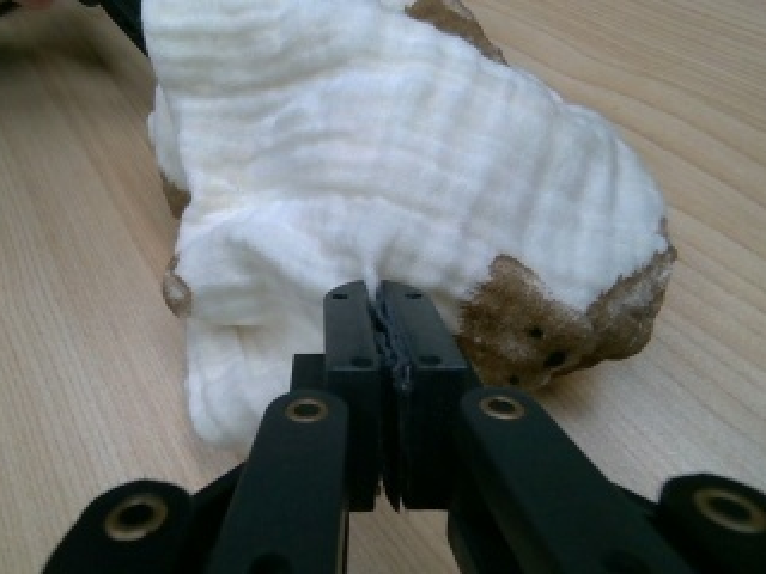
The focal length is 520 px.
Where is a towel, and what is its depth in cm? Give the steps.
Position in the image: (374, 159)
Edge pixels: (179, 226), (654, 184)
Span in pixels = sqrt((654 - 179)^2 + (226 - 184)^2) = 477 px
True span ≈ 10.4 cm
Depth = focal length * true span / span in pixels = 520 * 10.4 / 477 = 11.3 cm
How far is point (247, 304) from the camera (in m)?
0.113
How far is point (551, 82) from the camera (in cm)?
18.3
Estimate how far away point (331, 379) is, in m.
0.073
